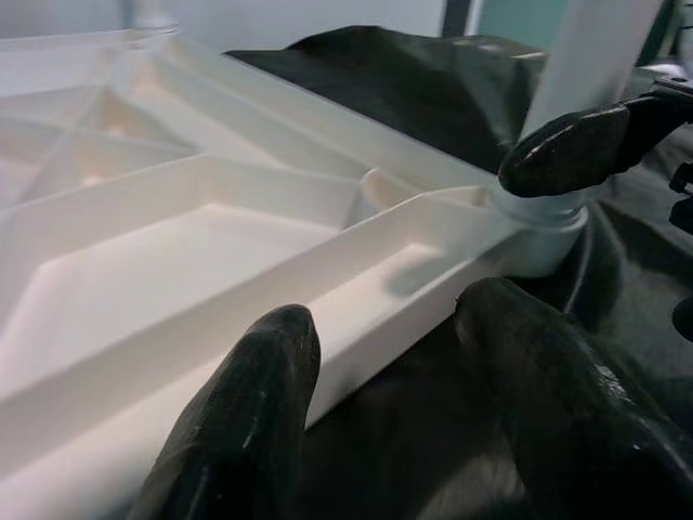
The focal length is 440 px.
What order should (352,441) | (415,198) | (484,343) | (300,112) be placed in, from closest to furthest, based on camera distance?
(484,343)
(352,441)
(415,198)
(300,112)

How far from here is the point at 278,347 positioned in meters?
0.076

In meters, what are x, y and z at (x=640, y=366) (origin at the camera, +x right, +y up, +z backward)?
(0.129, -0.047, -0.195)

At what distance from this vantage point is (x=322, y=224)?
0.787 feet

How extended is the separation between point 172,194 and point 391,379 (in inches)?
6.01

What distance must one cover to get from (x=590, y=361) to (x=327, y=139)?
249 mm

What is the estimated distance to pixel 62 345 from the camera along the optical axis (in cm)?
16.4

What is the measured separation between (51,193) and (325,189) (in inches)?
5.74

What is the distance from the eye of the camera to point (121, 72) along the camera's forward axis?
35.7 centimetres

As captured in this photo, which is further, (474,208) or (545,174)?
(474,208)

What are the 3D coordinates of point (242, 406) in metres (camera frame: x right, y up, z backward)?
(-0.015, -0.021, -0.062)

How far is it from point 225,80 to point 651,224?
316mm

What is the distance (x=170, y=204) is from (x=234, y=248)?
0.048m

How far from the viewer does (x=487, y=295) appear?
92 mm

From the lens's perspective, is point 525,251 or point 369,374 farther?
point 525,251

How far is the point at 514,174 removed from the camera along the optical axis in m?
0.168

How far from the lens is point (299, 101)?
0.995 feet

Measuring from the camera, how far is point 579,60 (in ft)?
0.648

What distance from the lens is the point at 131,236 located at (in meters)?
0.220

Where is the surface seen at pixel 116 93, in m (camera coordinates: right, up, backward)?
(-0.181, 0.128, -0.336)

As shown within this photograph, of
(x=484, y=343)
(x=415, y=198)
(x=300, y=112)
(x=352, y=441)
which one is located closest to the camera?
(x=484, y=343)

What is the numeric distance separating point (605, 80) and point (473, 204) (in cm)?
8.2

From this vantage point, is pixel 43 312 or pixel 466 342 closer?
pixel 466 342
